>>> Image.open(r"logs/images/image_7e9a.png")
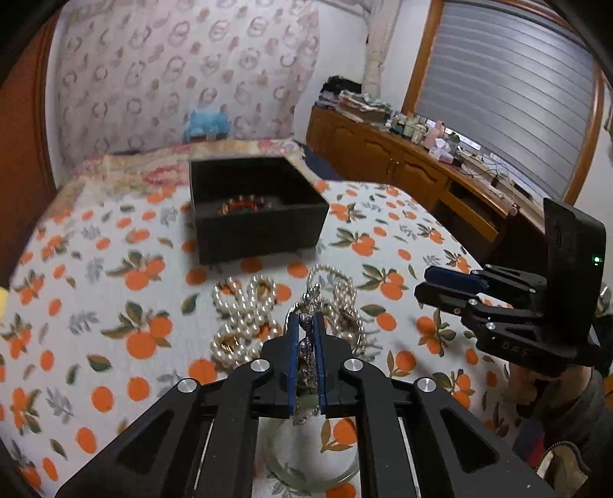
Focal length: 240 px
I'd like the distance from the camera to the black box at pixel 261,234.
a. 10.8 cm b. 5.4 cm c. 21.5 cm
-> c
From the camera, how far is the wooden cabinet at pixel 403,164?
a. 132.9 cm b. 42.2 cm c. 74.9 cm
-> a
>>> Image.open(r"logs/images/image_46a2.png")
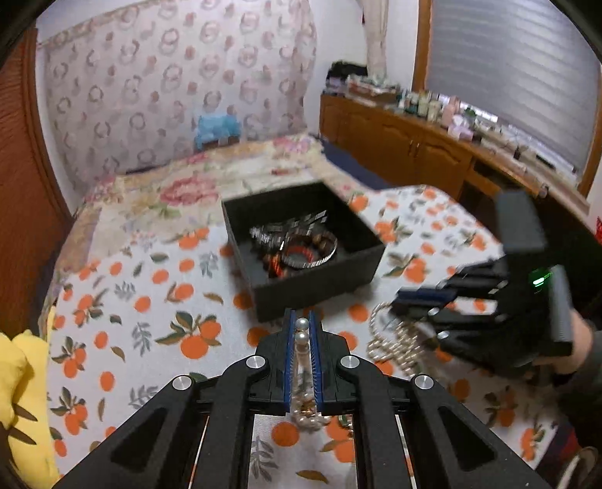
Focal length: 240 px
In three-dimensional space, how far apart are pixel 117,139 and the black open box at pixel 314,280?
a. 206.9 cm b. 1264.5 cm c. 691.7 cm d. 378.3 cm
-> a
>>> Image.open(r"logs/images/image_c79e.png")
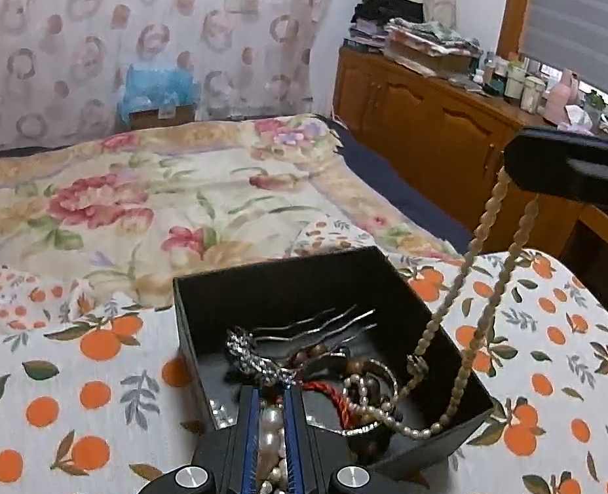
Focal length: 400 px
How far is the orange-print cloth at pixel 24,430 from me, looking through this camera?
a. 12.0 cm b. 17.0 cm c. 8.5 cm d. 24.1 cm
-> b
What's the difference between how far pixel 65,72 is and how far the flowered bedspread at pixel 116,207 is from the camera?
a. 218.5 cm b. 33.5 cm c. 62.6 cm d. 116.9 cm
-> c
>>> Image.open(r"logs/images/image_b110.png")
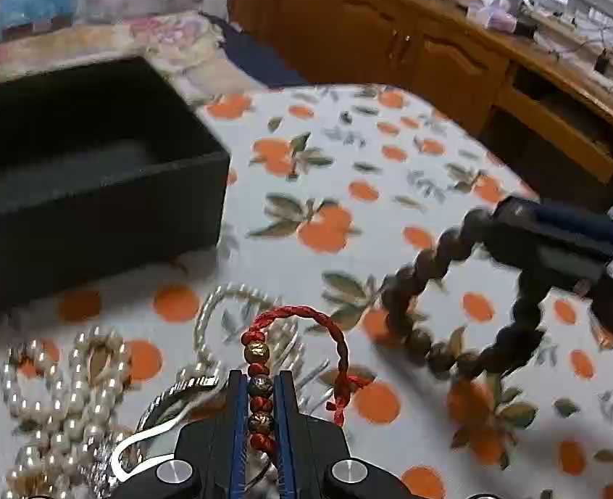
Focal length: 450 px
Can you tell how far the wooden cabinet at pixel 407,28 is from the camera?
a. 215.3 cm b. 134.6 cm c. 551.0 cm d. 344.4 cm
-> b
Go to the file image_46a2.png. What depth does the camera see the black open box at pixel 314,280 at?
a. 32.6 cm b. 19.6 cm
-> b
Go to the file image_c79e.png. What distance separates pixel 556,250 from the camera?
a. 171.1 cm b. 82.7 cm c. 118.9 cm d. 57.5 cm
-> c
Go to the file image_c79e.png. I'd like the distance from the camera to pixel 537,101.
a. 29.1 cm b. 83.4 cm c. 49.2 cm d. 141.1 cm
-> d
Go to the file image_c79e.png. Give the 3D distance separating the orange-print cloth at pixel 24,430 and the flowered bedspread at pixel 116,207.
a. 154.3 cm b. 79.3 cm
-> b
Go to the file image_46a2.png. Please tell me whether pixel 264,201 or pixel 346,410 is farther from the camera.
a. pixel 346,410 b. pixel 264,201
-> b
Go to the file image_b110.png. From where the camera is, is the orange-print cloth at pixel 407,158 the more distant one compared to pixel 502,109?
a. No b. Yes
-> a
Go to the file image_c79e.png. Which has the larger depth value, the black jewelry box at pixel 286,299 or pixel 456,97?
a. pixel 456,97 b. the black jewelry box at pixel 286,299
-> a
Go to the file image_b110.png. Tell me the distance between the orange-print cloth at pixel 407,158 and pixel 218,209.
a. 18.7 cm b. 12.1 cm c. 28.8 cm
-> a
